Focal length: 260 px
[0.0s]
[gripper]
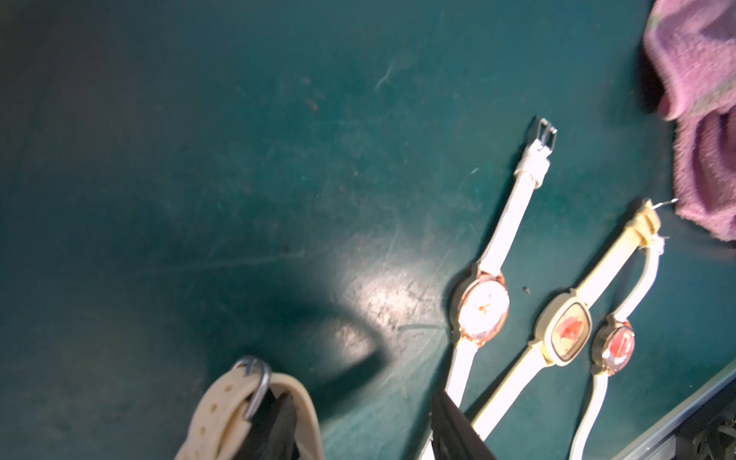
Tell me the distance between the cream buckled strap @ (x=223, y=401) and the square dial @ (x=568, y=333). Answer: 6.5 in.
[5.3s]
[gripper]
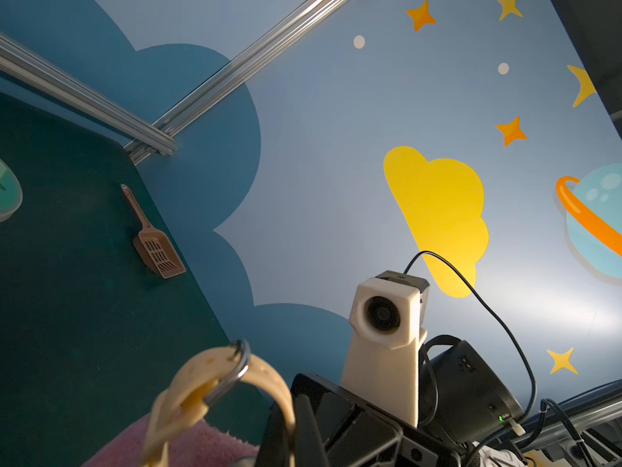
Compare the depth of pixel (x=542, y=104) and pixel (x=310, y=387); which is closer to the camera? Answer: Pixel (x=310, y=387).
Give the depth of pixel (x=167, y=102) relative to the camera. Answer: 23.0 in.
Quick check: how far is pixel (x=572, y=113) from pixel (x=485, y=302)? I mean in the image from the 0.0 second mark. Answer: 3.9 in.
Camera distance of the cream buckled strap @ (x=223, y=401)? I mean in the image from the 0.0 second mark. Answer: 3.1 in.
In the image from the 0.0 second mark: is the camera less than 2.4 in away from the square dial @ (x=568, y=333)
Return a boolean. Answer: False
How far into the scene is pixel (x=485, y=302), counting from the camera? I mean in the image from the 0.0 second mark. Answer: 4.6 in.
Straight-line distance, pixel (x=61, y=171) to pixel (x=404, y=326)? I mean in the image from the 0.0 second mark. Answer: 4.7 in.
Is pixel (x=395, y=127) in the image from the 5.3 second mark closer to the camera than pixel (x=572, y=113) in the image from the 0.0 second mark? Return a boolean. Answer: False
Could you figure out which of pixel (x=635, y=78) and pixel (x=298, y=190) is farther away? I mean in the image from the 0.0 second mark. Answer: Pixel (x=635, y=78).
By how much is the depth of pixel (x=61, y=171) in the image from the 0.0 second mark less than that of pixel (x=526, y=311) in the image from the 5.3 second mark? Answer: 20.9 in.
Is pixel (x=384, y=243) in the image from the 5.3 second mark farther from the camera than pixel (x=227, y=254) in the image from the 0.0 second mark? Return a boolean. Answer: True
